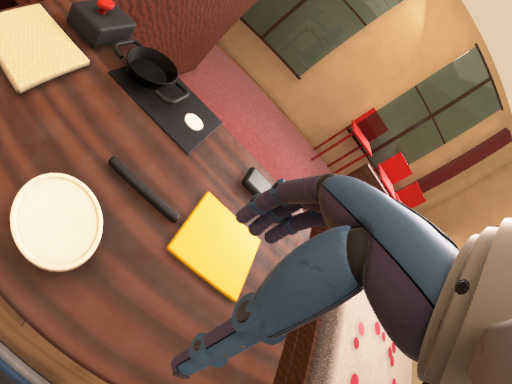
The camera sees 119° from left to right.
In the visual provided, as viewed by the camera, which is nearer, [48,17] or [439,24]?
[48,17]

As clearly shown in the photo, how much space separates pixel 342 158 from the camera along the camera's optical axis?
299.0cm

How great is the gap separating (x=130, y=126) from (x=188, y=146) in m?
0.108

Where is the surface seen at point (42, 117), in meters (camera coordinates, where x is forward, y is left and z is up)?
(0.238, 0.294, 0.103)

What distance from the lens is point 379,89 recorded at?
2.440m

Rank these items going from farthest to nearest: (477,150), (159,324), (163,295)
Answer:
1. (477,150)
2. (163,295)
3. (159,324)

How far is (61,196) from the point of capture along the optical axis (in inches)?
7.86

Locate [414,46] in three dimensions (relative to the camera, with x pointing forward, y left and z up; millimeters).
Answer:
(1993, -1755, 1611)

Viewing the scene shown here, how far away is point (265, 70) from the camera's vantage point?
2735 millimetres

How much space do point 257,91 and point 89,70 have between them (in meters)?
2.585

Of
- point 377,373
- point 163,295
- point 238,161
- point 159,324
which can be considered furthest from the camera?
point 377,373

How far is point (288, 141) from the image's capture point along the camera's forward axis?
263.4 centimetres

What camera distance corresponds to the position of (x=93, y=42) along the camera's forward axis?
32.7 cm

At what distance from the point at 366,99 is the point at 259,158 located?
5.214 ft

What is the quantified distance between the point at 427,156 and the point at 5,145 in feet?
11.803

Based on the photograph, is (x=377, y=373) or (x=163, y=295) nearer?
(x=163, y=295)

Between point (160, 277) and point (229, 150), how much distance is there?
0.296 metres

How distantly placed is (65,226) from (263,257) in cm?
32.0

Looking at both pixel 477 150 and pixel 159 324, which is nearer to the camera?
pixel 159 324

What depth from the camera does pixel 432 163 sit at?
2697 mm

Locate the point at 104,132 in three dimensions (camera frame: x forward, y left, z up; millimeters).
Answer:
(307, 223, 87)

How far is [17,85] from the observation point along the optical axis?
20.4 centimetres

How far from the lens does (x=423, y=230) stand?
6.7 centimetres
